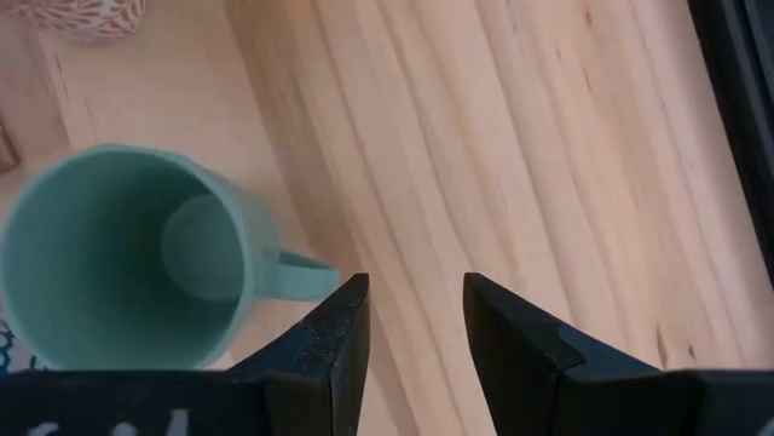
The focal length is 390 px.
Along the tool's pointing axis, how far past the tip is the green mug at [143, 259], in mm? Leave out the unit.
89

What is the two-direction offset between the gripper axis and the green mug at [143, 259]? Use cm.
13.7 left, 3.6 down

